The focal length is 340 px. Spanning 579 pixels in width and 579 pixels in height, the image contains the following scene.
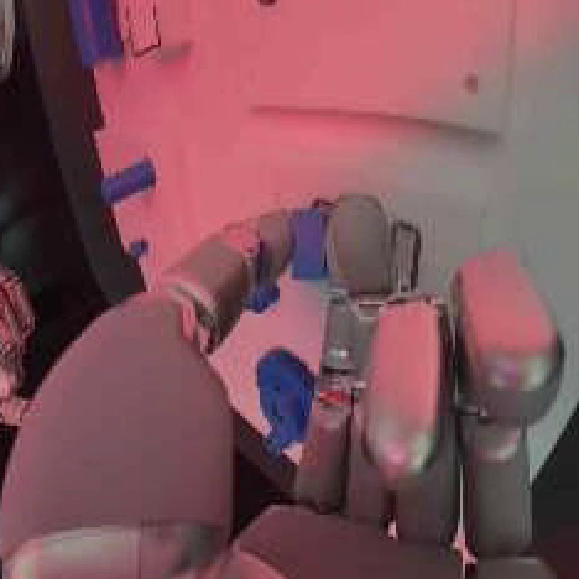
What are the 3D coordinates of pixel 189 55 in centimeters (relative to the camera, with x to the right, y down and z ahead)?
(-5.3, -10.2, 16.3)

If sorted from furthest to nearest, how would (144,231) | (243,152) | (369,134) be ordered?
(144,231) → (243,152) → (369,134)

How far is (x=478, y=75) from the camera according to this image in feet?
0.27

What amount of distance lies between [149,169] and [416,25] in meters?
0.19

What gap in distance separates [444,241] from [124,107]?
23.9cm

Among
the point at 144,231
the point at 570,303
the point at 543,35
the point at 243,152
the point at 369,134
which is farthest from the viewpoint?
the point at 144,231

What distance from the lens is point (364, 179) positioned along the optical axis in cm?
12.5

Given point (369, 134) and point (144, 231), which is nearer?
point (369, 134)

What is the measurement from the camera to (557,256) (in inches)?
3.40

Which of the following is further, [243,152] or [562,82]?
[243,152]

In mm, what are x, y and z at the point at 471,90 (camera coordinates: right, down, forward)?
(53, -48, 85)

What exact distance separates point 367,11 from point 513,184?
64 mm

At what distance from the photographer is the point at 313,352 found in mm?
202

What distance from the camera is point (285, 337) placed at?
21.3 centimetres

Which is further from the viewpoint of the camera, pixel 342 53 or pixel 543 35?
pixel 342 53

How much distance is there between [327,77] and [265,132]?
0.138ft

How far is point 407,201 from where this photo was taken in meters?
0.12

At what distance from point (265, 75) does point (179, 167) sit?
0.10 metres

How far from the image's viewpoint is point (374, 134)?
0.377 ft

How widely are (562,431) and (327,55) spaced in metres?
0.16

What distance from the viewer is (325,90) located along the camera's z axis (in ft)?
0.39

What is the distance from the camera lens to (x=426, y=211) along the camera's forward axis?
11.3cm

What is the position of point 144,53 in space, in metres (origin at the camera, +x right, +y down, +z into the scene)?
(-0.078, -0.104, 0.159)
